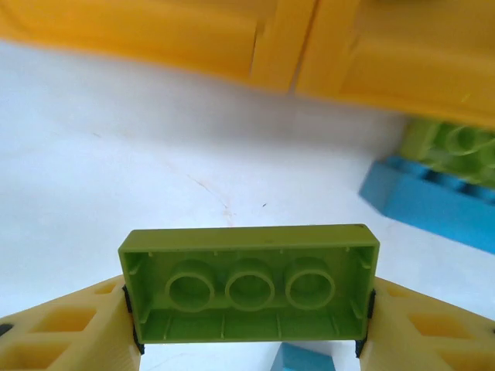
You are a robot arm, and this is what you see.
**Question:** depth of the lime green lego at column 249, row 270
(in cm) Round it.
**Answer:** The depth is 8 centimeters.

**Question:** Does the blue lego at column 433, row 204 lie closer than 5 centimeters to the tips of the claw? Reply YES or NO.
**Answer:** NO

